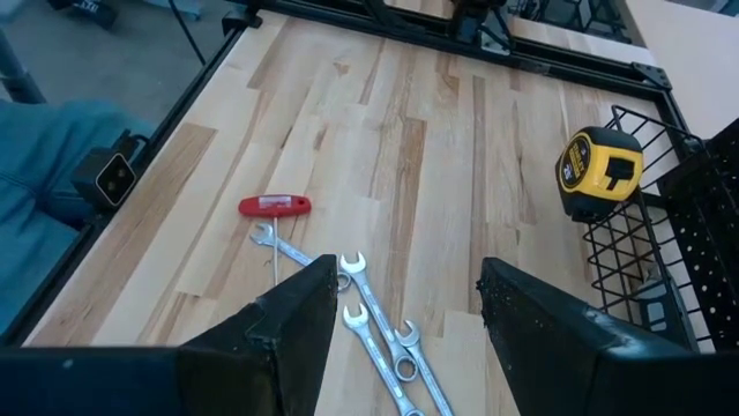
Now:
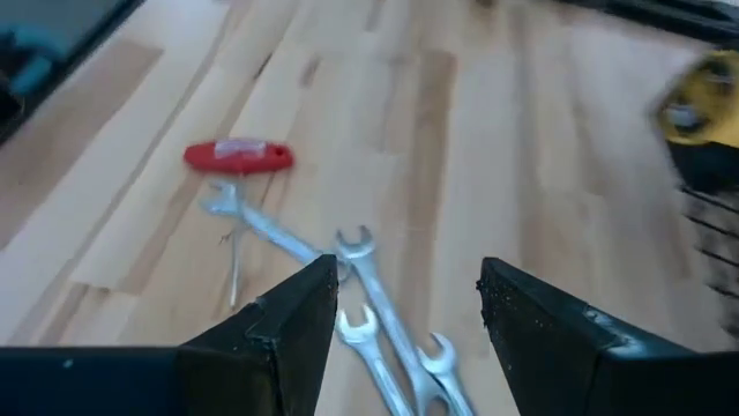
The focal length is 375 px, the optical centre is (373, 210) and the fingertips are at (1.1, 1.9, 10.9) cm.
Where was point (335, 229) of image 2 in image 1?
[339, 253]
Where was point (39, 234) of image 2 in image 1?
[152, 261]
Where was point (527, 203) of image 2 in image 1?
[476, 232]
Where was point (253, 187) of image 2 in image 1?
[284, 226]
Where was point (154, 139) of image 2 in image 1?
[216, 195]
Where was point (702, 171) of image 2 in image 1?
[577, 210]
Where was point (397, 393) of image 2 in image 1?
[381, 357]
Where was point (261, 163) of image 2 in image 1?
[289, 210]
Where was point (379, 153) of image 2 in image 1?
[369, 199]
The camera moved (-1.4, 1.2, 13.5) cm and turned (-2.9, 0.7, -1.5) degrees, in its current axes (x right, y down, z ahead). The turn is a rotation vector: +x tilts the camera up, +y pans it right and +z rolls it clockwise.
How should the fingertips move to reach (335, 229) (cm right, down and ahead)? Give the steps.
Same point in image 1: (339, 253)
Lens distortion: small
Without the rotation = (339, 253) rotated by (2.9, -0.7, 1.5) degrees = (334, 233)
Disparity in y = 233 − 229 = 4 px, too small to triangulate
Depth by eye ≈ 27.2 cm
Right of the camera = (x − centre x) × depth / focal length = (335 − 373) × 27.2 / 375 = -2.8 cm
Down from the camera = (y − centre y) × depth / focal length = (229 − 210) × 27.2 / 375 = 1.4 cm
Offset = (right, down, depth) − fingertips = (-2.8, 1.4, 27.2) − (1.1, 1.9, 10.9) = (-3.9, -0.5, 16.3) cm
If I closed now, would that point be between the fingertips? no
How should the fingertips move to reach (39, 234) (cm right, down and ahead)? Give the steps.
Same point in image 1: (152, 261)
Lens distortion: small
Without the rotation = (152, 261) rotated by (2.9, -0.7, 1.5) degrees = (146, 236)
Disparity in x = 146 − 39 = 107 px
Pixels from centre = 146 − 373 = -227 px
Depth = (focal length × move right − pixels from centre × move ahead) / disparity = (375 × (-1.4) − (-227) × 13.5) / 107 = (-525 − (-3064.5)) / 107 = 2539.5 / 107 = 23.7 cm
Right of the camera ≈ -21.4 cm
Down from the camera ≈ 1.5 cm
Offset = (right, down, depth) − fingertips = (-21.4, 1.5, 23.7) − (1.1, 1.9, 10.9) = (-22.5, -0.4, 12.8) cm
If I closed now, would that point be between the fingertips? no
